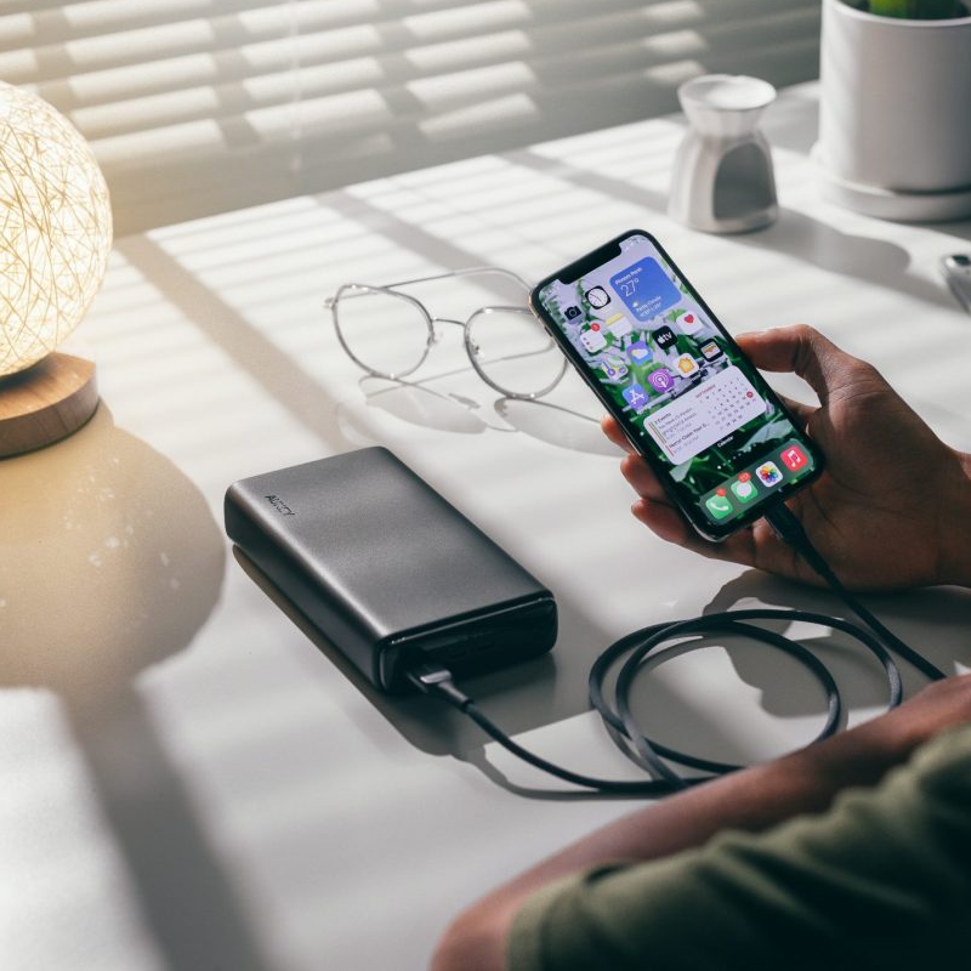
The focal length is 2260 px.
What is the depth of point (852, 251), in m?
1.259
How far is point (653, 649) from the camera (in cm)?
96.0
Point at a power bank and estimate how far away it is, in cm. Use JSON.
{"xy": [389, 568], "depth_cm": 94.5}
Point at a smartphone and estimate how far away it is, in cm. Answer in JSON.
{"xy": [676, 382], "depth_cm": 100.2}
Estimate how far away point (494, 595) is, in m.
0.934
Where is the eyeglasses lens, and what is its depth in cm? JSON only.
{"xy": [515, 352], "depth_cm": 115.9}
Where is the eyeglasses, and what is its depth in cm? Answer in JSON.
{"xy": [413, 334], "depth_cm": 117.2}
